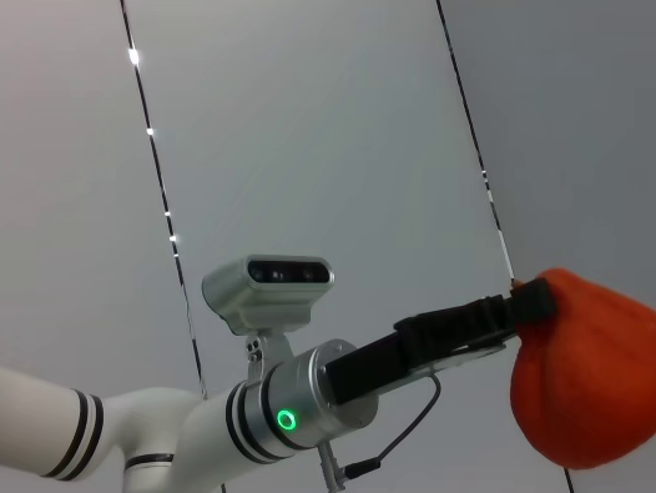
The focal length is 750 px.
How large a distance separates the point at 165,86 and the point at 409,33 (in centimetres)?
33.5

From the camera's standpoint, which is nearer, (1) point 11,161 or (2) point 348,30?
(1) point 11,161

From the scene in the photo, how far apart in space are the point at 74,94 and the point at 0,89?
0.255 ft

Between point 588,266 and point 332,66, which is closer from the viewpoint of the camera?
point 588,266

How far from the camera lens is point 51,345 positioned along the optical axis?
0.843m

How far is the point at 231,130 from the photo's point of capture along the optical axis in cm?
93.6

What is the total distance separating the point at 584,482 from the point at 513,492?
3.39 inches

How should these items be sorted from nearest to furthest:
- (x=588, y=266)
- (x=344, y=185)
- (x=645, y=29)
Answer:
(x=645, y=29) → (x=588, y=266) → (x=344, y=185)

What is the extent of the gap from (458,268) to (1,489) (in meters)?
0.572

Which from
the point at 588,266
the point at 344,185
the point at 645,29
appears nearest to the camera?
the point at 645,29

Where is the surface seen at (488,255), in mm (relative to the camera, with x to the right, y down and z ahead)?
(210, 12, 980)

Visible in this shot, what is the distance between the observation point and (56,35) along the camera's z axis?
909 mm

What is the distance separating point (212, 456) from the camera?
0.510m

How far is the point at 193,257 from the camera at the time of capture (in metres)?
0.896

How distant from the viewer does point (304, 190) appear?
94.2 cm

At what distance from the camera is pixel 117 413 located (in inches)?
21.56

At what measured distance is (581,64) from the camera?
0.784m

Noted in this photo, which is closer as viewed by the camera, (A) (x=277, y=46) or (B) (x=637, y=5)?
(B) (x=637, y=5)

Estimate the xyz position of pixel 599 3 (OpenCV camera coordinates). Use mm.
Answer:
(271, -243, 744)

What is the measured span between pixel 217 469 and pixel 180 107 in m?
0.532

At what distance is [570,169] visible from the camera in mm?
829

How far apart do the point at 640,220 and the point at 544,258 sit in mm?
172

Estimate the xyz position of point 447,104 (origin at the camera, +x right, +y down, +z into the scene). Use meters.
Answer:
(0.161, -0.192, 1.010)
